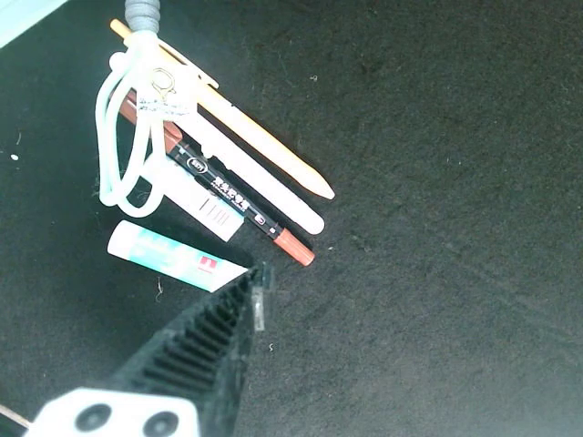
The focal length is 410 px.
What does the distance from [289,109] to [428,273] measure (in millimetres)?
133

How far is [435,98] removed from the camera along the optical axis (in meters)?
0.239

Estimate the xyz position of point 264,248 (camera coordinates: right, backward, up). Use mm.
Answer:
(-23, -249, -18)

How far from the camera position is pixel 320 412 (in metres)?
0.274

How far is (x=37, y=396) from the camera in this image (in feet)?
0.844

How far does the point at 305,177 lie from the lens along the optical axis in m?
0.239

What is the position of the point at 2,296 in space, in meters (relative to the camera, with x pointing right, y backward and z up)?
(-0.178, -0.243, -0.046)

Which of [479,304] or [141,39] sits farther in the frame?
[479,304]

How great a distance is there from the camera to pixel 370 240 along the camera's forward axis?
25.3cm

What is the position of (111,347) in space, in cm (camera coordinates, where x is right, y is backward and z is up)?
(-11.8, -25.5, -7.9)

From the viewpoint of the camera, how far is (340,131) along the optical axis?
0.238m

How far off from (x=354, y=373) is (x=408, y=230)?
0.101m

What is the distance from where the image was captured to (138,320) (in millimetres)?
252

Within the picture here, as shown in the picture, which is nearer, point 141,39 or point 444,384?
point 141,39

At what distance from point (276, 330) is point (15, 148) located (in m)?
0.182

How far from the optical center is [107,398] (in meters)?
0.074

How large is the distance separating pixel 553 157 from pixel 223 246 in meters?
0.207

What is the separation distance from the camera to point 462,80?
23.8 cm

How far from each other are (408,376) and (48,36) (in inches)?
11.53

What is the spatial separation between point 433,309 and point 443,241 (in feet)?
0.147
